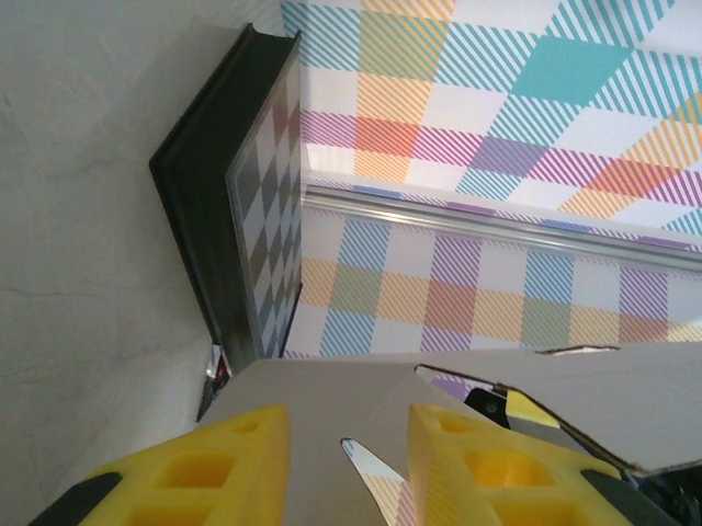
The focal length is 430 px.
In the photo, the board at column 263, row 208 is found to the left of the gripper.
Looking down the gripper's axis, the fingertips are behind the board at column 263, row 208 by 25.0 cm.
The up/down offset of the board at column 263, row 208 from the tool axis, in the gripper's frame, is 3.5 cm down.
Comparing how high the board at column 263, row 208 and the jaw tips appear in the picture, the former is higher.
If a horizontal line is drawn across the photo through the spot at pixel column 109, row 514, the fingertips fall above it.
